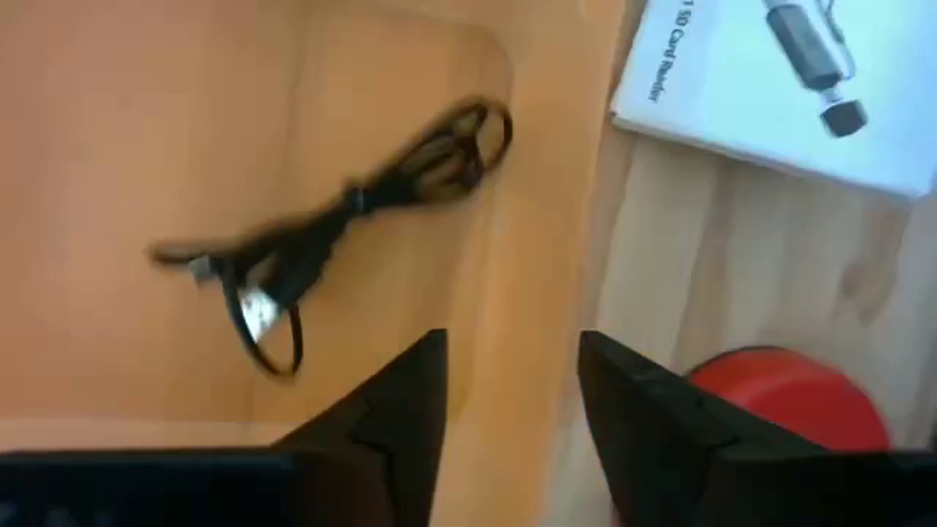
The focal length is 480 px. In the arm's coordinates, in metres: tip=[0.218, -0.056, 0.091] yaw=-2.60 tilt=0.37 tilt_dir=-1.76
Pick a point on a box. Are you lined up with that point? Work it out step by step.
Box: at (788, 82)
Going straight down, the gripper lands at: (445, 299)
Error right in the image ≈ 0.120 m
Error up in the image ≈ 0.082 m
Image right, in the arm's axes = (cos(yaw), sin(yaw)) = (cos(-2.60), sin(-2.60)) = (-0.857, -0.516)
Image up, in the arm's axes = (-sin(yaw), cos(yaw)) = (0.516, -0.857)
Move = error right × image right + error up × image up = 0.120 × (-0.857, -0.516) + 0.082 × (0.516, -0.857) = (-0.061, -0.132) m
Target = tip + move = (0.218, -0.056) + (-0.061, -0.132) = (0.157, -0.188) m
Distance to move = √((-0.061)² + (-0.132)²) = 0.145 m
Lined up (within 0.02 m)? 0.145 ≥ 0.02, so no
